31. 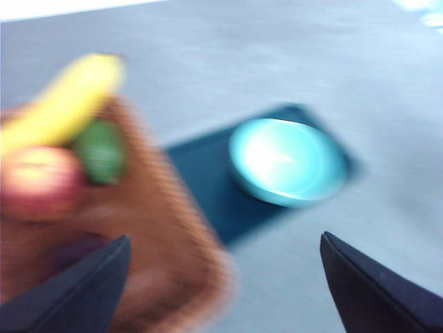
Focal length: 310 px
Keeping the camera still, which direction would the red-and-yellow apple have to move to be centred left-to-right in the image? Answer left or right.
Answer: Right
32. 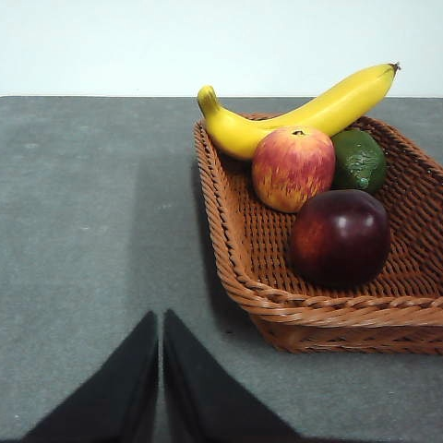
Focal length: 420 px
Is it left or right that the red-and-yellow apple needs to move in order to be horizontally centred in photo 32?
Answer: Left
